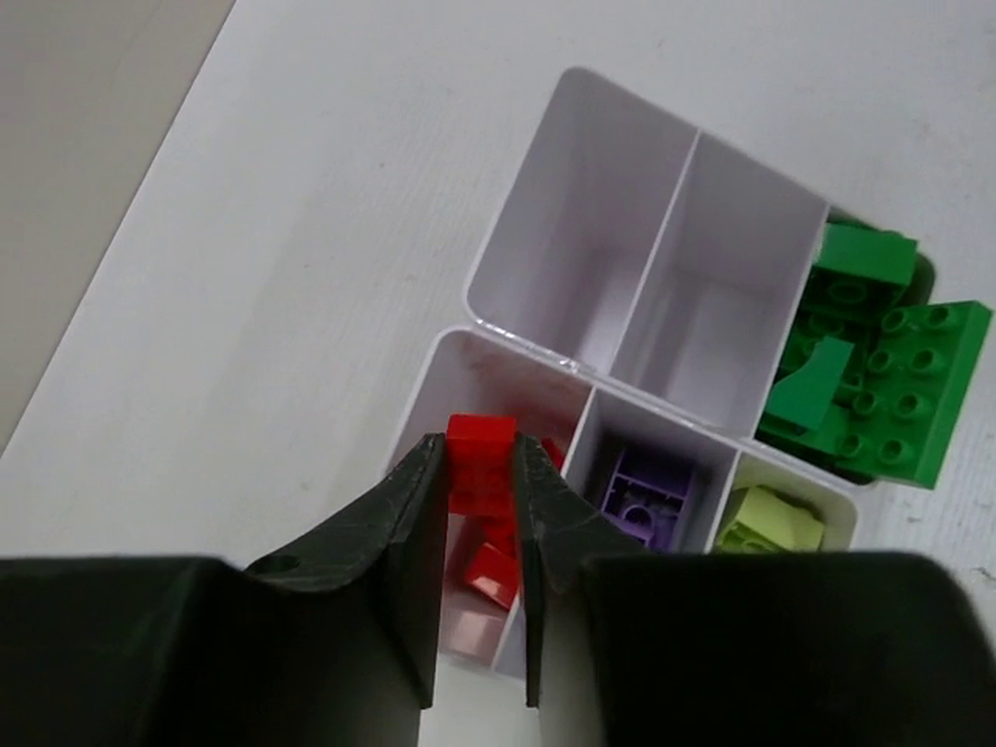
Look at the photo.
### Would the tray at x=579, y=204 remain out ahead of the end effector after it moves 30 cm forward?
no

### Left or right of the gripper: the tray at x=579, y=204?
right

